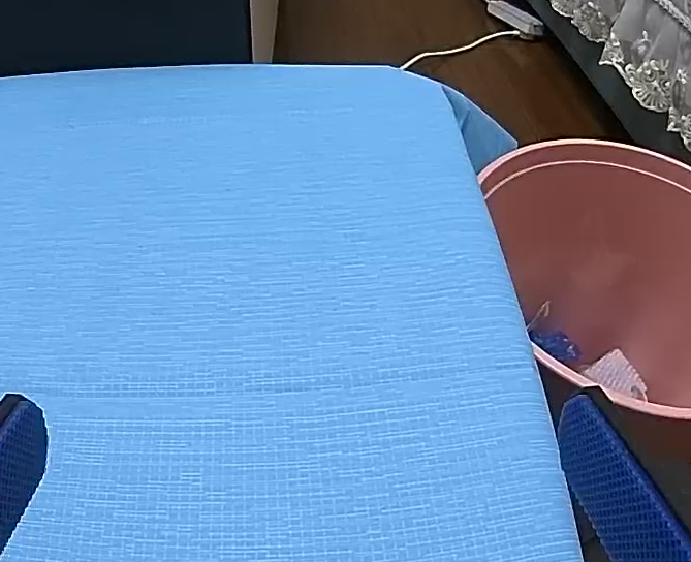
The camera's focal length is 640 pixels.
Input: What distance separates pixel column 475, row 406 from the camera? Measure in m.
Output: 0.252
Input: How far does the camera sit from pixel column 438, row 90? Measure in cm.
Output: 43.6
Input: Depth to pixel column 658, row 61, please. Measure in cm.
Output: 73.3
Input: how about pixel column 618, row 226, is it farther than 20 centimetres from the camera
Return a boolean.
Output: True
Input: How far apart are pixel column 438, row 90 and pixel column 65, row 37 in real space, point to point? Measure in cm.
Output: 28.3
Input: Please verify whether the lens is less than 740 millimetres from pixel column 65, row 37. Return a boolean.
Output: True
